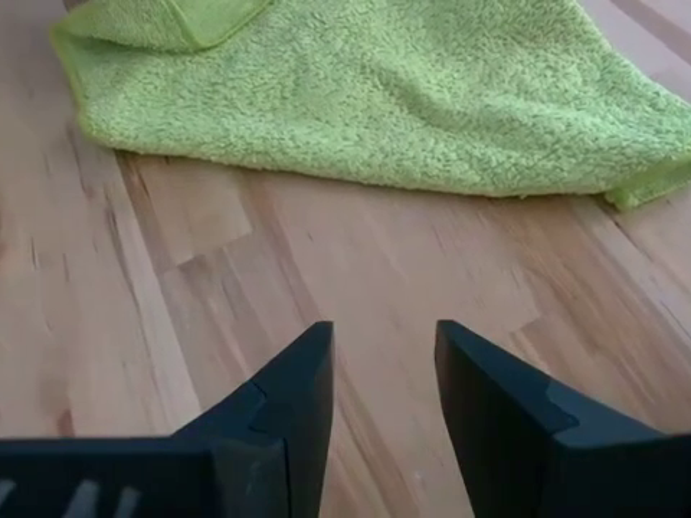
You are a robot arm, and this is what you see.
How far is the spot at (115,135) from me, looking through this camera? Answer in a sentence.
It's roughly 212 mm from the lens.

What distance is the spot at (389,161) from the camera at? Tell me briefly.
Roughly 200 mm from the viewpoint.

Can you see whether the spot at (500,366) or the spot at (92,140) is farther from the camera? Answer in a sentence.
My answer is the spot at (92,140).

